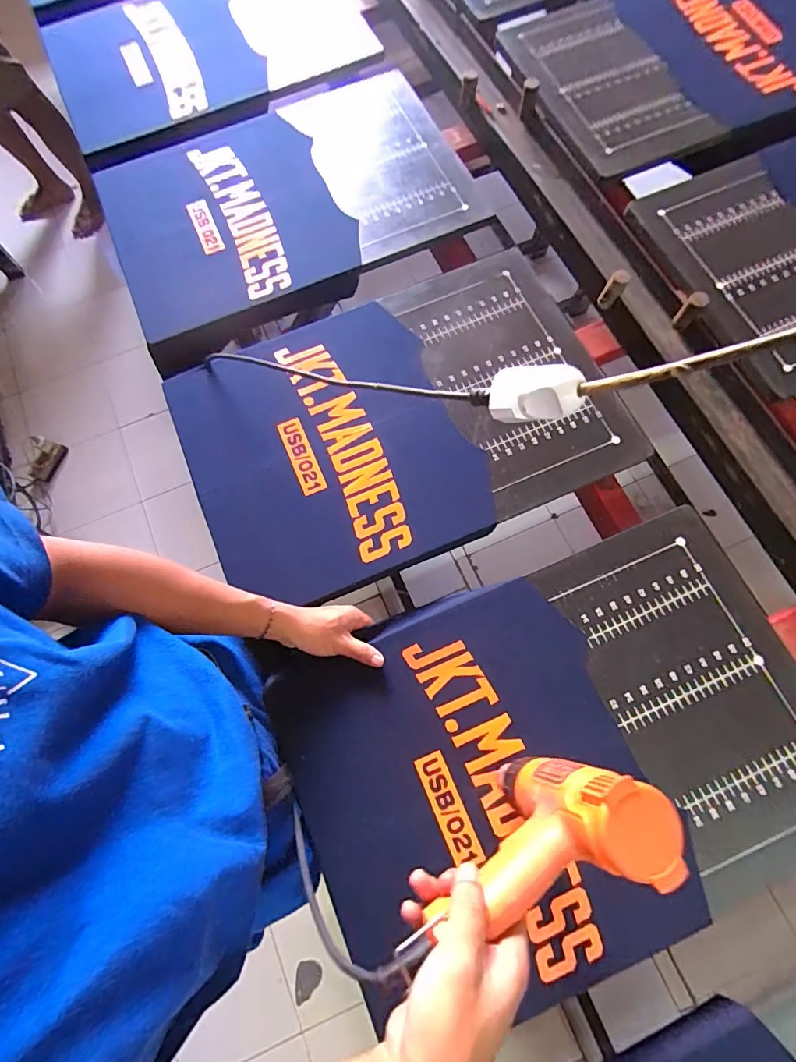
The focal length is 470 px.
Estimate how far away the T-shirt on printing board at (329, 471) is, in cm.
65.2
